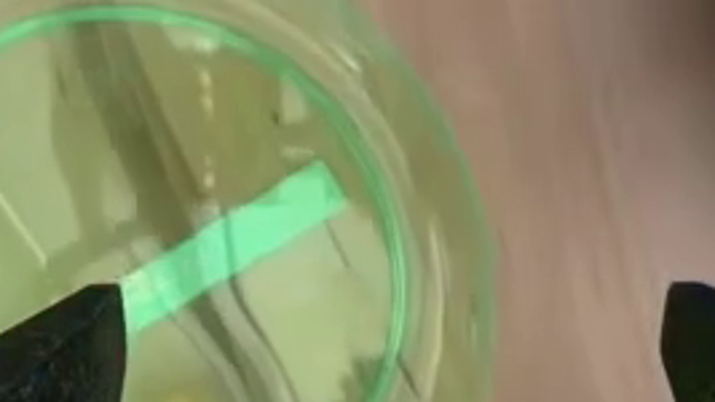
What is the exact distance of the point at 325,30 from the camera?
18.1cm

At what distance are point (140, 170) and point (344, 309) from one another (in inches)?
2.15

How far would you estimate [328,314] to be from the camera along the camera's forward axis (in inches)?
7.73

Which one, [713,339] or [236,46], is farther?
[236,46]

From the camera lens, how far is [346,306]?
0.643 ft

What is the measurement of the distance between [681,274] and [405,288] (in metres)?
0.060

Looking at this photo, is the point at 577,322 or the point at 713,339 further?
the point at 577,322

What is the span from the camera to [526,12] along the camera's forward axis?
180mm

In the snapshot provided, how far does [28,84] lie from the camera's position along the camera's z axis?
0.608 feet

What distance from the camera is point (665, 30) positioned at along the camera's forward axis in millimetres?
181

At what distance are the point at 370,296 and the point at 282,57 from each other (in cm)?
5.6

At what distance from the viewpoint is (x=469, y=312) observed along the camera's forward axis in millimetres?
196

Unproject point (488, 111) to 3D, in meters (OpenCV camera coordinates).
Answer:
(0.027, -0.019, 0.185)

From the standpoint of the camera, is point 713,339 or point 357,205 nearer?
point 713,339

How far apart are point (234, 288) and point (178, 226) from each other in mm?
19

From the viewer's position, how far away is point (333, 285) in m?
0.195

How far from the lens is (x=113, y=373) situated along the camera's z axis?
0.101 m

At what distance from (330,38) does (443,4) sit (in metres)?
0.024

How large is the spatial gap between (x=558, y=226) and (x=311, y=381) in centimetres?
6.5

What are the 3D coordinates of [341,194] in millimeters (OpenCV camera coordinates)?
(-4, -2, 190)

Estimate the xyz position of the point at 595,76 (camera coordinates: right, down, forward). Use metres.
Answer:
(0.050, -0.026, 0.183)
